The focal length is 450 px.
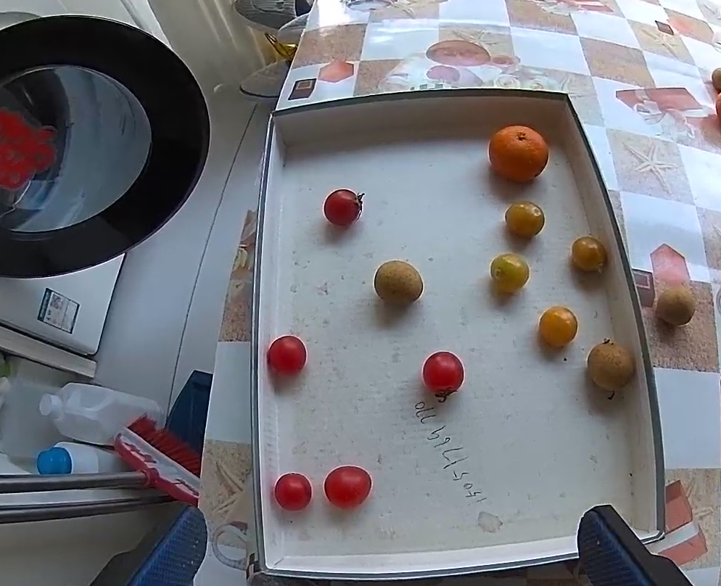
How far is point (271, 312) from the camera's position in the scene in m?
0.265

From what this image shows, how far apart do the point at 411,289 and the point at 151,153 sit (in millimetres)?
528

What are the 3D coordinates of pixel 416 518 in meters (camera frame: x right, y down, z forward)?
(0.029, 0.118, 0.213)

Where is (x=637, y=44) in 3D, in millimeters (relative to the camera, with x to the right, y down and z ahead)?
(262, -265, 334)

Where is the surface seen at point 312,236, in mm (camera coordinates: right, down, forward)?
(-31, -37, 288)

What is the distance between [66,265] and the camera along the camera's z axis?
69.2 cm

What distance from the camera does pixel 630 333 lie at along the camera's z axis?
0.216 metres

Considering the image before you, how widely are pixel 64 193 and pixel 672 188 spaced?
898mm

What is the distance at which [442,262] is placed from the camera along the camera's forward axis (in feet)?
0.871

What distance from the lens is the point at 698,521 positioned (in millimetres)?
185

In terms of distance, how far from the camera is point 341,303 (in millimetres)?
266

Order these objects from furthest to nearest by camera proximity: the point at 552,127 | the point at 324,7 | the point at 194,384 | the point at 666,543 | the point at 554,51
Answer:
the point at 194,384 > the point at 324,7 > the point at 554,51 > the point at 552,127 > the point at 666,543

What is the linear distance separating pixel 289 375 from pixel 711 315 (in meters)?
0.278

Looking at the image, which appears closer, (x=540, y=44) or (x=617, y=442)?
(x=617, y=442)

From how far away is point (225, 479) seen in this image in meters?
0.242

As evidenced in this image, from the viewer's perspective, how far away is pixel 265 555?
0.193 metres

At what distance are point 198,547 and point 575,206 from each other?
0.284 metres

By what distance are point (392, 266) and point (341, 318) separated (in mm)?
45

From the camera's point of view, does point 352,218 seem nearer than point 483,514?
No

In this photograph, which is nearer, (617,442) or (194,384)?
(617,442)

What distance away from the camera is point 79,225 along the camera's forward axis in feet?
2.143

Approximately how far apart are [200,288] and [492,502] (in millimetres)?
855

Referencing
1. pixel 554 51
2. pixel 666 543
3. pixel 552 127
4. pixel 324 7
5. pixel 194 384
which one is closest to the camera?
pixel 666 543
